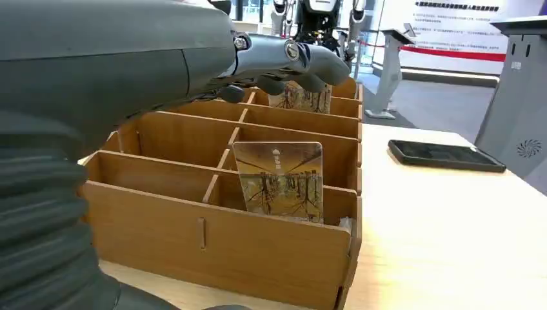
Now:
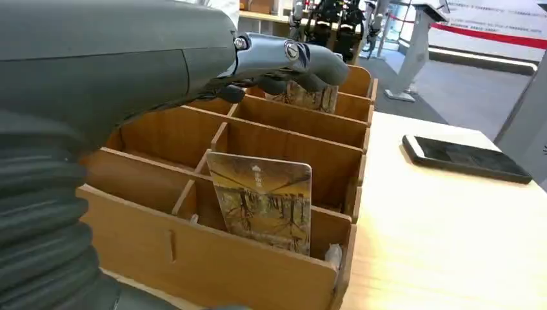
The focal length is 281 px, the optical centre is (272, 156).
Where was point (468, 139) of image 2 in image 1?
[447, 140]
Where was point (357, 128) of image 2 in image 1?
[351, 123]
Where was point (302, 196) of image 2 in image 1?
[315, 172]
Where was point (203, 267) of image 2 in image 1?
[232, 250]
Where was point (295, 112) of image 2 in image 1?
[296, 114]
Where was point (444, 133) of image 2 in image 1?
[424, 136]
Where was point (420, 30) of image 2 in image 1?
[391, 53]
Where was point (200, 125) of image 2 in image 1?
[215, 133]
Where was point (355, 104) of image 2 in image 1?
[346, 105]
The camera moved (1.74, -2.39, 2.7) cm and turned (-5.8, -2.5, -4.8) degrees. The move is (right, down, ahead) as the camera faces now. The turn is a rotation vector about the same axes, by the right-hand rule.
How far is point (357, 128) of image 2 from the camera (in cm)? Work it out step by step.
Match in image 1: (351, 123)
Lens distortion: small
Corrected for the turn = (351, 123) rotated by (5.8, 2.5, 4.8) degrees = (370, 101)
Parallax in y = 101 − 128 = -27 px
Pixels from centre = 101 − 156 = -55 px
Depth = (focal length × move down − pixels from centre × move ahead) / parallax = (281 × (-2.39) − (-55) × 2.7) / (-27) = (-671.59 − (-148.5)) / (-27) = -523.09 / (-27) = 19.4 cm
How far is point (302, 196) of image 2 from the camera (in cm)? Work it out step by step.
Match in image 1: (315, 172)
Lens distortion: small
Corrected for the turn = (315, 172) rotated by (5.8, 2.5, 4.8) degrees = (327, 148)
Parallax in y = 148 − 196 = -48 px
Pixels from centre = 148 − 156 = -8 px
Depth = (focal length × move down − pixels from centre × move ahead) / parallax = (281 × (-2.39) − (-8) × 2.7) / (-48) = (-671.59 − (-21.6)) / (-48) = -649.99 / (-48) = 13.5 cm
